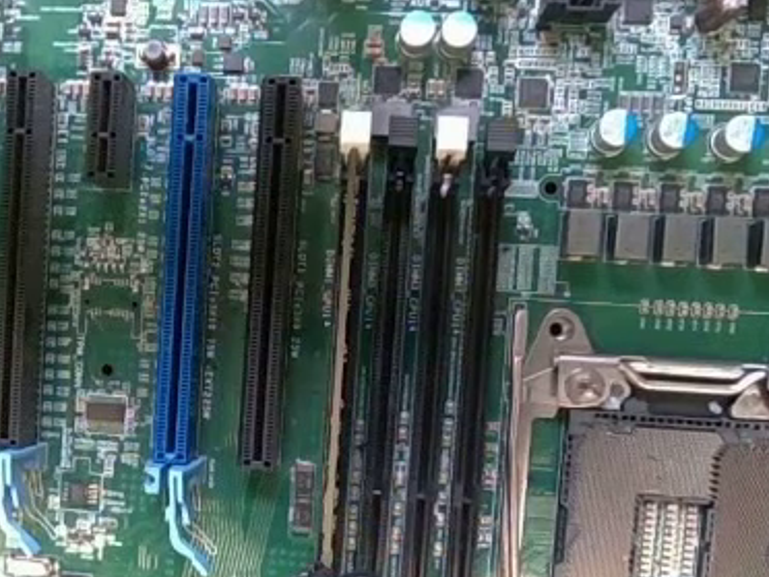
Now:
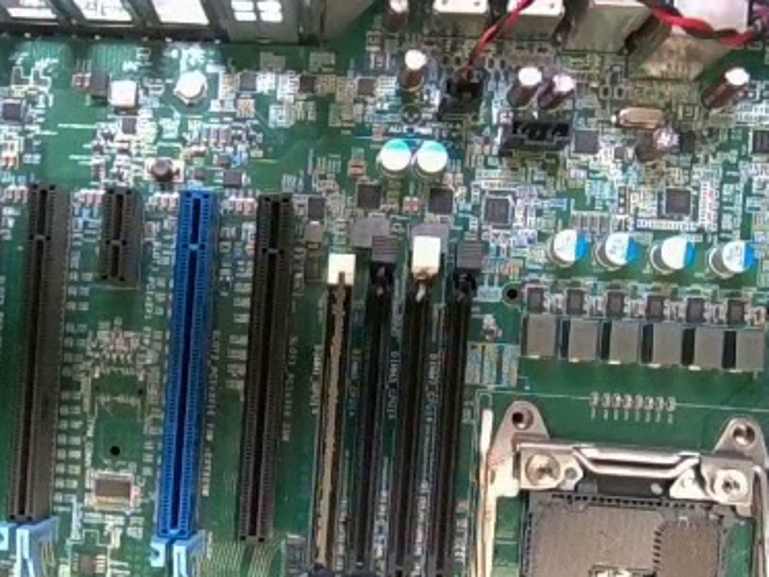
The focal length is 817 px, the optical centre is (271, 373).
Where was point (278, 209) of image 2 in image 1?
[284, 93]
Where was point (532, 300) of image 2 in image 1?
[573, 195]
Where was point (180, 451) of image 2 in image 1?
[177, 370]
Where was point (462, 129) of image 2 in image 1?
[493, 0]
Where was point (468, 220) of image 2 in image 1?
[500, 104]
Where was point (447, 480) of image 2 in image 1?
[476, 399]
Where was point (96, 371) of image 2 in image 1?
[85, 282]
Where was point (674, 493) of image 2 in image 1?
[736, 412]
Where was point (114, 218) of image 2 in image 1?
[101, 107]
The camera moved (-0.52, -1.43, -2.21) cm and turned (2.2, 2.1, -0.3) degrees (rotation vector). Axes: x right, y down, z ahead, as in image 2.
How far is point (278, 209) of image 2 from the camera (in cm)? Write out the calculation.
Same point in image 1: (284, 93)
Lens distortion: small
Corrected for the turn = (284, 93) rotated by (-2.2, -2.1, 0.3) degrees = (255, 128)
Parallax in y = 128 - 209 = -81 px
Pixels from centre = 128 - 373 = -245 px
Depth = (focal length × move down - pixels from centre × move ahead) / parallax = (817 × (-1.43) - (-245) × (-2.21)) / (-81) = (-1168.31 - 541.45) / (-81) = -1709.76 / (-81) = 21.1 cm
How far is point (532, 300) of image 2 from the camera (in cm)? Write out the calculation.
Same point in image 1: (573, 195)
Lens distortion: small
Corrected for the turn = (573, 195) rotated by (-2.2, -2.1, 0.3) degrees = (538, 231)
Parallax in y = 231 - 300 = -69 px
Pixels from centre = 231 - 373 = -142 px
Depth = (focal length × move down - pixels from centre × move ahead) / parallax = (817 × (-1.43) - (-142) × (-2.21)) / (-69) = (-1168.31 - 313.82) / (-69) = -1482.13 / (-69) = 21.5 cm
